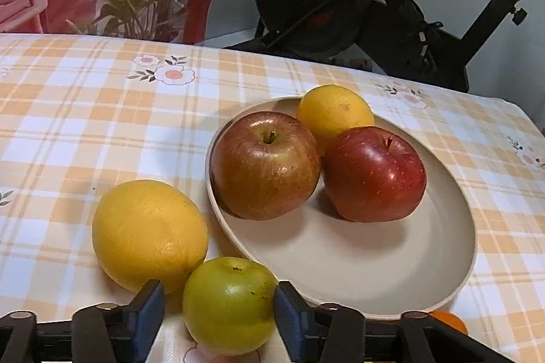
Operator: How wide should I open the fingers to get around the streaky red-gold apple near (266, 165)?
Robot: About 6.3 centimetres.
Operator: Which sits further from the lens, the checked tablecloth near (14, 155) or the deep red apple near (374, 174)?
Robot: The checked tablecloth.
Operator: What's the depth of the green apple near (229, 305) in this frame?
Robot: About 16.1 centimetres.
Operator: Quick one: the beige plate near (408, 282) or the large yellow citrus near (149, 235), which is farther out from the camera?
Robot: The beige plate.
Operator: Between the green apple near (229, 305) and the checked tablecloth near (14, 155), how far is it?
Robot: About 20.1 centimetres.
